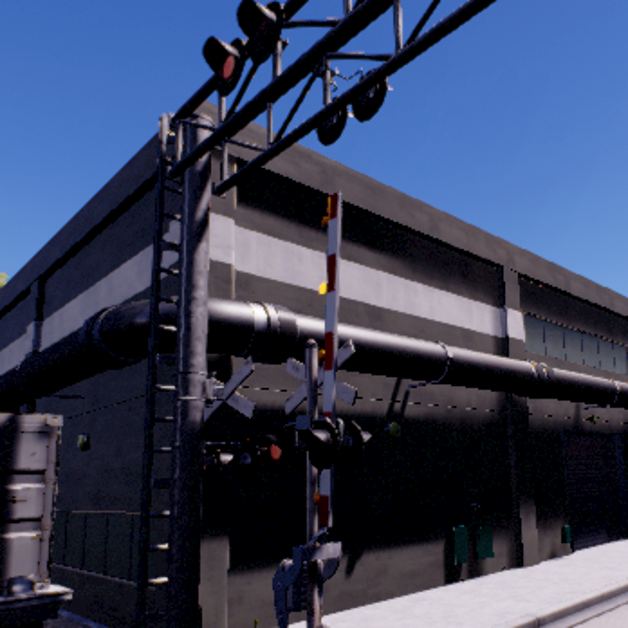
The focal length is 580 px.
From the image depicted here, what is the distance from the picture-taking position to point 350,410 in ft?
46.3

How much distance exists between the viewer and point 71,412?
57.2 ft

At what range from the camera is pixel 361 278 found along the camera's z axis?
15363 millimetres

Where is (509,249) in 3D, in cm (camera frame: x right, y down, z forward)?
(693, -224, 1965)

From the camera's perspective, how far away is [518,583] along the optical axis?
14191mm

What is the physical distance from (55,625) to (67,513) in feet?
10.5

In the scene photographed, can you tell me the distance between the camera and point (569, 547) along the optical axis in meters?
18.6

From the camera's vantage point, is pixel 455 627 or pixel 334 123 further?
pixel 455 627

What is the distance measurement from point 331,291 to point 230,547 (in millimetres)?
5723

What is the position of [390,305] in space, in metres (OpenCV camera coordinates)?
(2.19, -0.19, 15.80)

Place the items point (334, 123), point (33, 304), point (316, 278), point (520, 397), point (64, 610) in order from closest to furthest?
point (334, 123)
point (316, 278)
point (64, 610)
point (520, 397)
point (33, 304)

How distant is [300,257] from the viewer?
46.9 ft

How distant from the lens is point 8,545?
30.3 feet

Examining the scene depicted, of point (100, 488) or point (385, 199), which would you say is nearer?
point (100, 488)

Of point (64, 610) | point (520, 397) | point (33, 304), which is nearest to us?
point (64, 610)

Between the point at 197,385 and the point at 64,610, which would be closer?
the point at 197,385

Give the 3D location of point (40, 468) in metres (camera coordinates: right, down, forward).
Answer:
(-4.14, 2.46, 9.74)

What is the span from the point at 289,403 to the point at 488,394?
9.67 m

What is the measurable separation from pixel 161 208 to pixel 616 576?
1446 centimetres

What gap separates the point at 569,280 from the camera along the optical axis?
72.2 feet

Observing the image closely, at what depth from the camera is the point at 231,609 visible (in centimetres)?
1121

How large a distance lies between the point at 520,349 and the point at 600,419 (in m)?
6.39

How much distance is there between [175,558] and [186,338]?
3.19m
